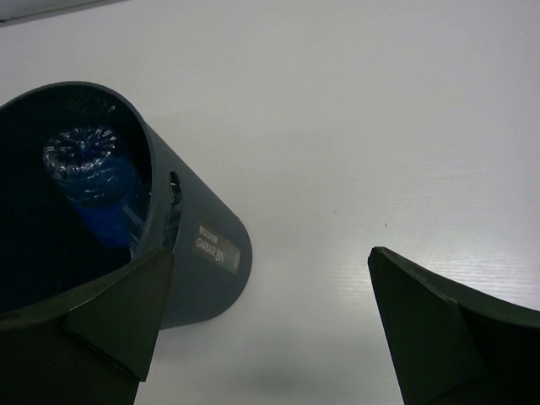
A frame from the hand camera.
**Question:** The bottle seen at column 87, row 160: still ahead of the fingertips after they advance 20 centimetres in the direction they face? (yes/no)
**Answer:** No

**Question:** How far do the fingertips need to slide left or right to match up with the bottle seen at column 87, row 160? A rough figure will do. Don't use digits.
**Answer:** Left: fourteen centimetres

